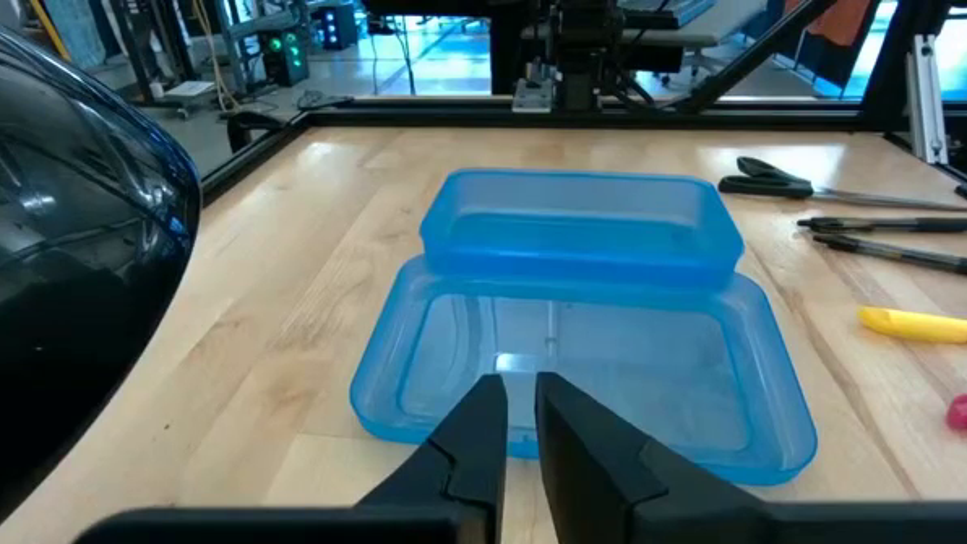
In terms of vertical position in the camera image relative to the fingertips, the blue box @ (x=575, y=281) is further up.
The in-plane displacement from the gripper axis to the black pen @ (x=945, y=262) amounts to 13 inches to the right and 2 inches down.
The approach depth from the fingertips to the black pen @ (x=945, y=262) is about 10 inches.
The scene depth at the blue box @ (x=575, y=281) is 14 inches.
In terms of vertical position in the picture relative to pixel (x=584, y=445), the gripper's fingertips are further up.
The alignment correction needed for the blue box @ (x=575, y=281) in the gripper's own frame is 2 inches to the right and 2 inches down.
